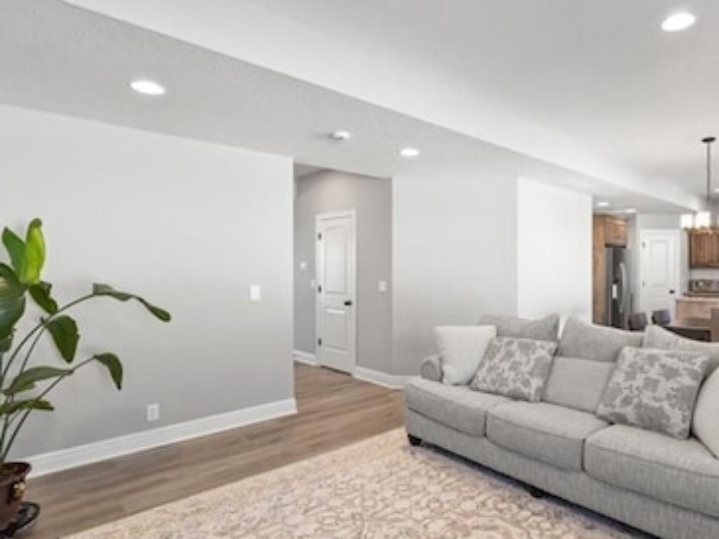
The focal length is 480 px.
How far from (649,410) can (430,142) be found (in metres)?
2.45

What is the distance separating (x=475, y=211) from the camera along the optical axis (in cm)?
506

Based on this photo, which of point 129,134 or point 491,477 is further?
point 129,134

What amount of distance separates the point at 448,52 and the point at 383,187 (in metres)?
2.68

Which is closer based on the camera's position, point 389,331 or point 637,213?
point 389,331

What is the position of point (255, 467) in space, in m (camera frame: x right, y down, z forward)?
(-0.66, 1.33, 3.37)

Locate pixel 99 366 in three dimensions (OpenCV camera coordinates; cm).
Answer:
(-177, 69, 373)

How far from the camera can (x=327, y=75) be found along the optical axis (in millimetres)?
2762

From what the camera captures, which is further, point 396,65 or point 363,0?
point 396,65

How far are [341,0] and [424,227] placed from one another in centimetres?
311

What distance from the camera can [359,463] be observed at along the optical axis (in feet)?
10.7

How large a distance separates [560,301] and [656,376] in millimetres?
3299

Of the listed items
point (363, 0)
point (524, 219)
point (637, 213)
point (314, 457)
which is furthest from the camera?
point (637, 213)

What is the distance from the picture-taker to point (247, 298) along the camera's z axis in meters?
4.39

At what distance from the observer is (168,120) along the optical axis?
11.8 feet

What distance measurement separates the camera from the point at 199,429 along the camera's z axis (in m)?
4.10

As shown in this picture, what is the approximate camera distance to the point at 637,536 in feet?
7.02

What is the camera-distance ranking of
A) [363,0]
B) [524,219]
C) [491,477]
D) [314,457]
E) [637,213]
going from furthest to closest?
1. [637,213]
2. [524,219]
3. [314,457]
4. [491,477]
5. [363,0]

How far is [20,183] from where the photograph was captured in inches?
139

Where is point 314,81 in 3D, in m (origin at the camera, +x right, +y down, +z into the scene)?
(-0.21, -1.03, 2.71)

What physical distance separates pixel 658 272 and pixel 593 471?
7.26 m

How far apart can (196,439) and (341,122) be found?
2.68m

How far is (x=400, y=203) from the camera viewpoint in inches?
210
